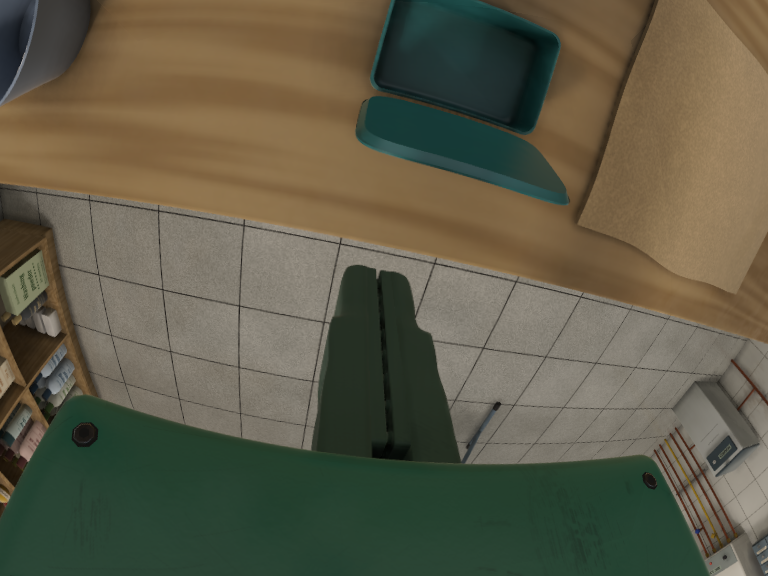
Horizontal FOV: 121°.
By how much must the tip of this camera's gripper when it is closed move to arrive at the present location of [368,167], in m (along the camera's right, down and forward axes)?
(-0.005, -0.072, 0.086)

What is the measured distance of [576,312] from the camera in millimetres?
1399

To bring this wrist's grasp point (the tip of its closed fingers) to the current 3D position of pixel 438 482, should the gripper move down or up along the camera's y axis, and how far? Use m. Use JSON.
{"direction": "down", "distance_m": 0.034}

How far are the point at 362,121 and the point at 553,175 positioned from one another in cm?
9.3

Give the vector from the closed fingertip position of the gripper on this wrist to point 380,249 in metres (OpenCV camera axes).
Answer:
(-0.006, -0.121, 1.066)

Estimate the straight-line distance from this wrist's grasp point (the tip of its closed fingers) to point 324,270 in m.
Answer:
1.116

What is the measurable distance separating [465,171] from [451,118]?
57mm

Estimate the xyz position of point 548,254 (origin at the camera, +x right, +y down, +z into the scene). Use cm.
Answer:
(13.2, -2.7, 27.2)

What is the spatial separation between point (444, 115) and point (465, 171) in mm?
58

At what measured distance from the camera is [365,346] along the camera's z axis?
0.086 m

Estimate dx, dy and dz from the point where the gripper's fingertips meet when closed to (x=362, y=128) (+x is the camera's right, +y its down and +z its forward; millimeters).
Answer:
(-3, -56, -11)

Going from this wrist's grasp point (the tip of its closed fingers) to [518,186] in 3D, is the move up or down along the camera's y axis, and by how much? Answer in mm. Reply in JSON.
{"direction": "up", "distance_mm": 34}

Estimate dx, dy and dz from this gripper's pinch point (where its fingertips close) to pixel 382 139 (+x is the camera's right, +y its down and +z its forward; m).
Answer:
(0.005, -0.049, -0.016)

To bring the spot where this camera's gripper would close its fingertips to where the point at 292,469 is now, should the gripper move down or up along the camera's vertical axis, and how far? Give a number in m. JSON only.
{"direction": "down", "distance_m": 0.031}

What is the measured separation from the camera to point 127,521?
0.028m

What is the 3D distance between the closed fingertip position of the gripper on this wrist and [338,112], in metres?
0.125

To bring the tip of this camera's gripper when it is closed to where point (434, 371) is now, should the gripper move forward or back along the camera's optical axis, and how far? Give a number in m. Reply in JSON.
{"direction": "back", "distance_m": 0.060}

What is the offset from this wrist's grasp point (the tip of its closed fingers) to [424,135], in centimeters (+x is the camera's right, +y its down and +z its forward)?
(2.2, -5.7, -0.2)

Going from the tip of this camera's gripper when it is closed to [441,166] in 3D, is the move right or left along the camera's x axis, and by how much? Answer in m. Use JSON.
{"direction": "right", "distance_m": 0.027}

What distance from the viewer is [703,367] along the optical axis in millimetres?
1729
